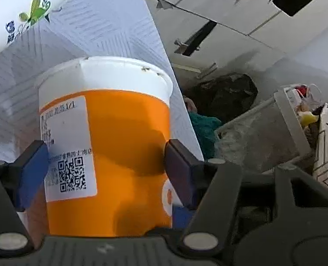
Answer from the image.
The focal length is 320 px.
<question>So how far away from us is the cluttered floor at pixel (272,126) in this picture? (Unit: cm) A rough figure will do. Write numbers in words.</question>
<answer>Eighty-nine centimetres.</answer>
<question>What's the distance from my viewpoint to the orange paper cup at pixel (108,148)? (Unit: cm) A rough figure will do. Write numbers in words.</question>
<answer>Fourteen centimetres.</answer>
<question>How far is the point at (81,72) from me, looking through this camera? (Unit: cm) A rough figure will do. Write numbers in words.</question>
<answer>Fourteen centimetres.</answer>
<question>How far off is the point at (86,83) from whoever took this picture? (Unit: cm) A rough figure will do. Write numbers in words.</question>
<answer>Fourteen centimetres.</answer>
